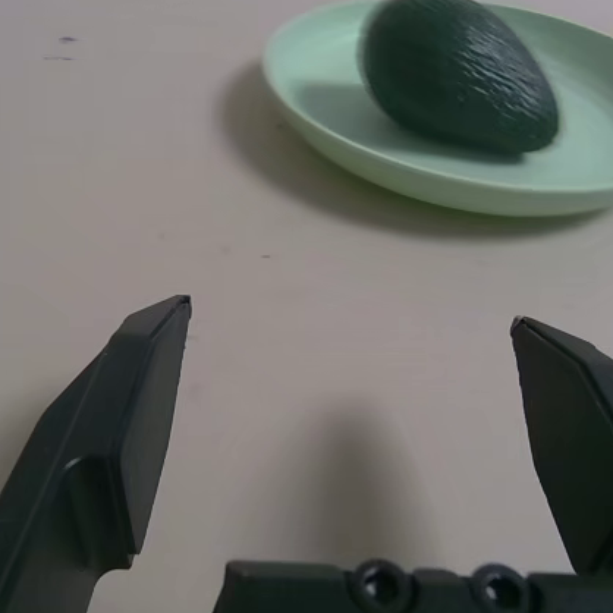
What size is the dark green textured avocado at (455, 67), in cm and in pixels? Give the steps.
Physical size ≈ 7.8 cm
Edge pixels: (362, 46), (550, 90)
Size in pixels = √((550 - 362)² + (90 - 46)²) = 193 px
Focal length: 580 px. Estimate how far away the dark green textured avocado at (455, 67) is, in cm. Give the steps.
Depth = focal length × physical size / size in pixels = 580 × 7.8 / 193 = 23.4 cm
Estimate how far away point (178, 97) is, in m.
0.269
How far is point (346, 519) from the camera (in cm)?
13.4
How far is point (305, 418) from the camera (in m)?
0.152
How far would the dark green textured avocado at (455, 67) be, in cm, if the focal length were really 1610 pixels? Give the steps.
Depth = focal length × physical size / size in pixels = 1610 × 7.8 / 193 = 65.1 cm
